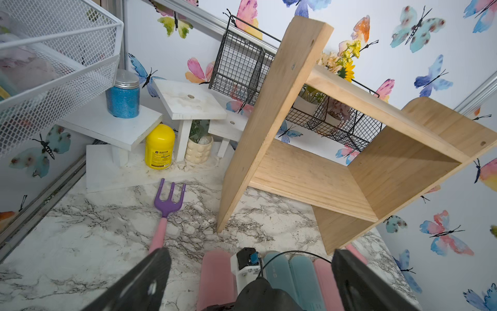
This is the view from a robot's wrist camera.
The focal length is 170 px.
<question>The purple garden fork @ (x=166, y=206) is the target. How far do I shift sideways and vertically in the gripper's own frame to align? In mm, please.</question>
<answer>It's 227 mm left and 232 mm down in the gripper's frame.</answer>
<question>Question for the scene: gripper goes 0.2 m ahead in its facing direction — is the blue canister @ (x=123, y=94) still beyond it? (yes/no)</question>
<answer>Yes.</answer>
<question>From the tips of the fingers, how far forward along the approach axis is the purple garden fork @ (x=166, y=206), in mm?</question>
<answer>It's 302 mm.</answer>
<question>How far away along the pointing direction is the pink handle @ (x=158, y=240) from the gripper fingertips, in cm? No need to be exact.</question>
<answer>21 cm forward.</answer>
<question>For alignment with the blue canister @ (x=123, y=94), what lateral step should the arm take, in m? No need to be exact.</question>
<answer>0.28 m left.</answer>
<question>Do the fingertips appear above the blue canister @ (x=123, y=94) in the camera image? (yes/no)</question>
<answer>No.</answer>
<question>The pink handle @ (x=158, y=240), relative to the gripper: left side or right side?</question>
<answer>Pretty sure it's left.</answer>
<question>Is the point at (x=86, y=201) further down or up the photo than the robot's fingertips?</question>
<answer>The point at (x=86, y=201) is further up in the photo.</answer>
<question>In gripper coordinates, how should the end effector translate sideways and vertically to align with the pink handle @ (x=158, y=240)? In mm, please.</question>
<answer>In the gripper frame, pointing the fingers straight at the pink handle @ (x=158, y=240) calls for a shift of 210 mm left and 243 mm down.</answer>
